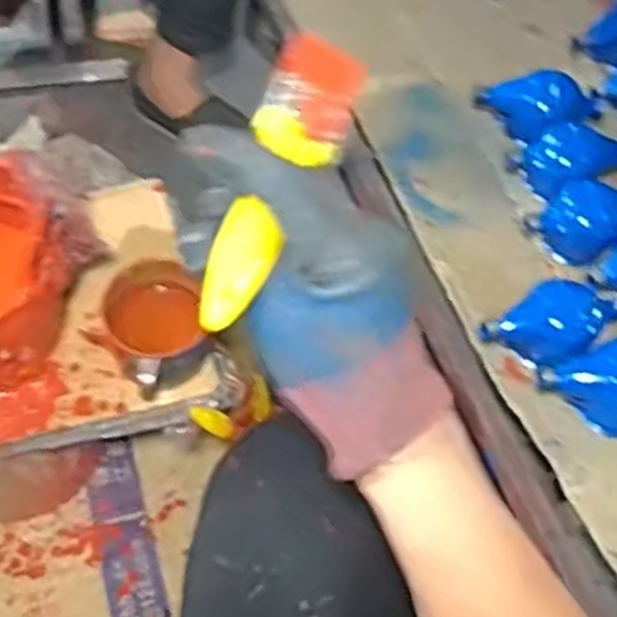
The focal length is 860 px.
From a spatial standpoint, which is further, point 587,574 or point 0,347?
point 587,574

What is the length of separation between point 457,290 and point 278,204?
27.89 inches

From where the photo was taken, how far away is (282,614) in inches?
17.88

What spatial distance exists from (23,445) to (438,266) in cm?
52.0

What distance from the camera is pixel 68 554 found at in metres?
0.898

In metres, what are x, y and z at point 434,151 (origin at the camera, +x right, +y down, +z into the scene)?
(0.160, -0.206, 1.145)

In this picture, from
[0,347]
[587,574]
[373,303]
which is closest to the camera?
[373,303]

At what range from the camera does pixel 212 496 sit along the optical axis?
50.1 centimetres

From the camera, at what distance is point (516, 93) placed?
1.130 m

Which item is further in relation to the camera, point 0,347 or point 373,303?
point 0,347

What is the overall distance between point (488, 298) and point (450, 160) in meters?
0.228

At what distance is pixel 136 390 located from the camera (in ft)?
2.455

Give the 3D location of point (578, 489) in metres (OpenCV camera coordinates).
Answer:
(0.260, 0.176, 0.888)

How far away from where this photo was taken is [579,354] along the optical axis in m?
0.938

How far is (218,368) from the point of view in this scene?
0.788 meters

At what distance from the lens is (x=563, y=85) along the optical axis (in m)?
1.113

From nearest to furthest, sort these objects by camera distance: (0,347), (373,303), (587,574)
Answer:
(373,303), (0,347), (587,574)

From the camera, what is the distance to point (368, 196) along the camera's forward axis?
1.038m

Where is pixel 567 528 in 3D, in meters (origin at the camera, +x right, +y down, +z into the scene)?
(0.246, 0.212, 0.878)

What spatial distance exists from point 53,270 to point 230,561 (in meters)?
0.332

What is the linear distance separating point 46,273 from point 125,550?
35.8cm
